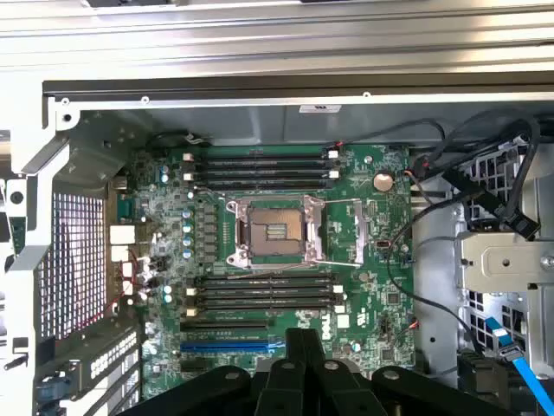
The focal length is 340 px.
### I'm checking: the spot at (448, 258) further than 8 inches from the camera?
yes

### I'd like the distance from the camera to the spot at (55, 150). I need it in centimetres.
22.3 centimetres, roughly.

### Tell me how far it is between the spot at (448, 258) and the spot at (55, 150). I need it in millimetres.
Straight line: 373 millimetres.

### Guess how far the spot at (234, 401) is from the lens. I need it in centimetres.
I'd say 9.5 centimetres.

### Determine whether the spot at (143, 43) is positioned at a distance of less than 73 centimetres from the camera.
yes

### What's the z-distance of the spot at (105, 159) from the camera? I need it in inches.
That's 11.0 inches.

